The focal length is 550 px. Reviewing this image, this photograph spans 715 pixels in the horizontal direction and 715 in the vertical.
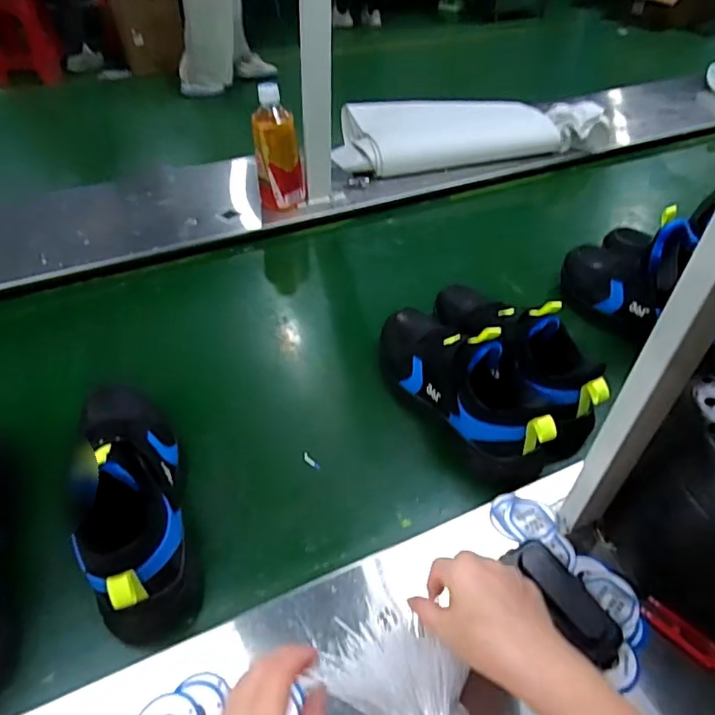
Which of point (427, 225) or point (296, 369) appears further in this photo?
point (427, 225)

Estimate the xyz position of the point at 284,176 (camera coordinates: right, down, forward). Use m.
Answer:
(-0.118, -0.293, 0.889)

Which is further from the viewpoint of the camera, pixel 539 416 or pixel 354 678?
pixel 539 416

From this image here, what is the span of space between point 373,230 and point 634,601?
0.65 m

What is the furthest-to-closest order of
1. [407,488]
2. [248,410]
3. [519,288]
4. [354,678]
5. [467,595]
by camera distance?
[519,288] → [248,410] → [407,488] → [354,678] → [467,595]

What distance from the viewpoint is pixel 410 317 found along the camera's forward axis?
703mm

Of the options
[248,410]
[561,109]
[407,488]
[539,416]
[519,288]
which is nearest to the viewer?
[539,416]

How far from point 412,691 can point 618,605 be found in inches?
7.68

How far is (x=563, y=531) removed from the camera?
1.716 ft

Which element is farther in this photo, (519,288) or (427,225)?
(427,225)

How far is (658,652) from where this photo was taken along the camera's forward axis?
452mm

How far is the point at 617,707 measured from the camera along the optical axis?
1.019 ft

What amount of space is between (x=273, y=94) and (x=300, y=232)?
0.21 meters

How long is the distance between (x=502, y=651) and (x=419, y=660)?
113 millimetres

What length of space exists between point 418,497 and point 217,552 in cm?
20.9

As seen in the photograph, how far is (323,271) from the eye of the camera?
845 mm

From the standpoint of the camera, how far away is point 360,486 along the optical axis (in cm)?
59.1

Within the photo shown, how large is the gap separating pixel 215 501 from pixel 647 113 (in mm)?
1894

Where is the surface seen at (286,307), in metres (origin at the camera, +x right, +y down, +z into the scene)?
(-0.101, -0.071, 0.785)

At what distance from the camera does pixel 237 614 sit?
489 mm

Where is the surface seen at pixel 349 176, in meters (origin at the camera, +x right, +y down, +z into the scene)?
(-0.014, -0.323, 0.980)

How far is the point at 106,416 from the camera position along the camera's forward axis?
0.61 meters

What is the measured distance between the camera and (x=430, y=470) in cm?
60.2
